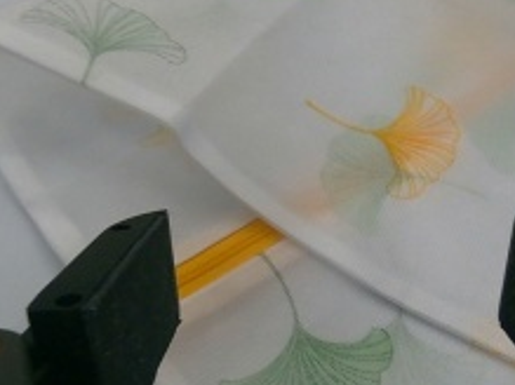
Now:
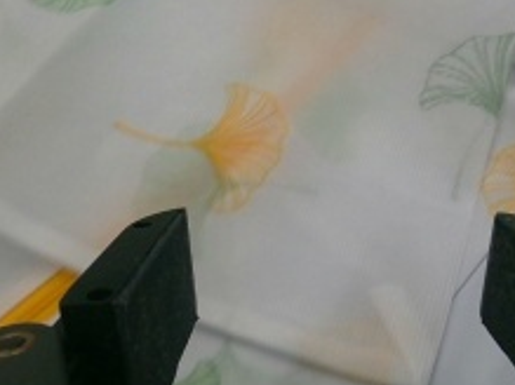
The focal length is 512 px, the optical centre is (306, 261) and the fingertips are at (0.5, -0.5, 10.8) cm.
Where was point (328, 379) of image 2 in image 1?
[497, 362]
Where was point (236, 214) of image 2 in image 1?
[411, 202]
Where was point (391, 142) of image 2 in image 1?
out of view
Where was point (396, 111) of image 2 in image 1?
out of view
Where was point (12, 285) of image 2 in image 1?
[210, 226]
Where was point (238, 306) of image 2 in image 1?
[412, 284]
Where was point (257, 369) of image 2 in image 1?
[429, 343]
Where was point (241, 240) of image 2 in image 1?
[416, 226]
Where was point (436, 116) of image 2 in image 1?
out of view
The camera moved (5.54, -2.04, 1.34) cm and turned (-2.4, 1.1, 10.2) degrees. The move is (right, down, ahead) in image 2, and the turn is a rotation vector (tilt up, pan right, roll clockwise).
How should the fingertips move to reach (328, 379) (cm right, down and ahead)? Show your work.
Same point in image 1: (497, 362)
Lens distortion: small
With the camera's turn undone = (497, 362) rotated by (2.4, -1.1, -10.2) degrees = (498, 305)
Disparity in x = 498 - 328 = 170 px
Pixels from centre = 498 - 306 = 192 px
Depth = (focal length * move right - pixels from centre * move ahead) / disparity = (512 * 5.54 - 192 * 1.34) / 170 = (2836.48 - 257.28) / 170 = 2579.2 / 170 = 15.2 cm
Right of the camera = (x - centre x) * depth / focal length = (328 - 306) * 15.2 / 512 = 0.7 cm
Down from the camera = (y - centre y) * depth / focal length = (379 - 261) * 15.2 / 512 = 3.5 cm
From the fingertips = (right, down, depth) - fingertips = (0.7, 3.5, 15.2) - (0.5, -0.5, 10.8) = (0.2, 4.0, 4.4) cm
Between the fingers? no
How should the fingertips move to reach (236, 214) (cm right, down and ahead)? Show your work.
Same point in image 1: (411, 202)
Lens distortion: small
With the camera's turn undone = (411, 202) rotated by (2.4, -1.1, -10.2) degrees = (387, 164)
Disparity in x = 387 - 236 = 151 px
Pixels from centre = 387 - 306 = 81 px
Depth = (focal length * move right - pixels from centre * move ahead) / disparity = (512 * 5.54 - 81 * 1.34) / 151 = (2836.48 - 108.54) / 151 = 2727.94 / 151 = 18.1 cm
Right of the camera = (x - centre x) * depth / focal length = (236 - 306) * 18.1 / 512 = -2.5 cm
Down from the camera = (y - centre y) * depth / focal length = (214 - 261) * 18.1 / 512 = -1.7 cm
From the fingertips = (right, down, depth) - fingertips = (-2.5, -1.7, 18.1) - (0.5, -0.5, 10.8) = (-3.0, -1.2, 7.3) cm
Between the fingers? no
